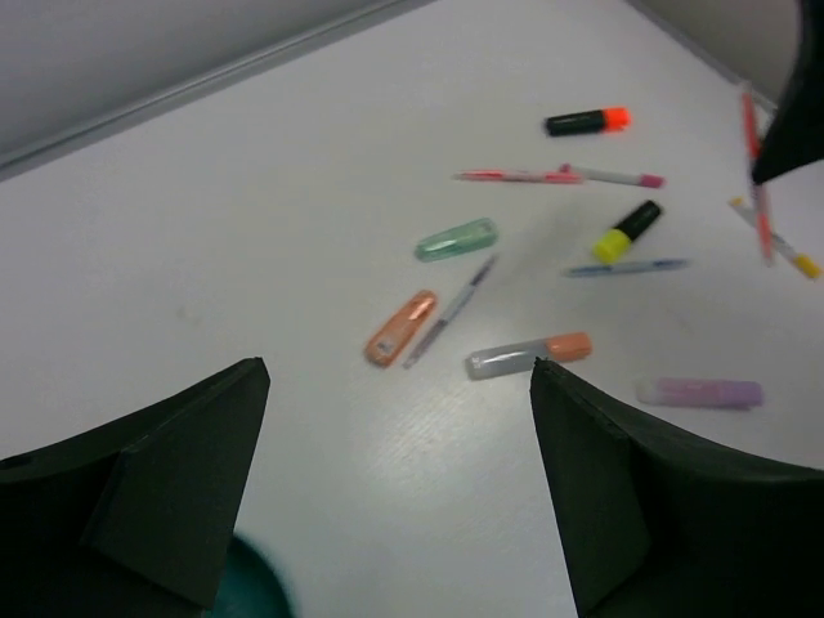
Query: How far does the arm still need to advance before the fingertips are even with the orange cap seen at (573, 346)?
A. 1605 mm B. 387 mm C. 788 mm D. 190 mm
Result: D
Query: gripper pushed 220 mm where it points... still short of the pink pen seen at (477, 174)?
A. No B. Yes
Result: B
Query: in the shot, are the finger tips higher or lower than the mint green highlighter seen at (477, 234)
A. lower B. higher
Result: A
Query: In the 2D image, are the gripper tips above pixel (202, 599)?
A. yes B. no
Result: A
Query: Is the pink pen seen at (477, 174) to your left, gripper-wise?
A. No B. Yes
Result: A
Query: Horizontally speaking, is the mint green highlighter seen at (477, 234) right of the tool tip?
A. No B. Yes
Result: B
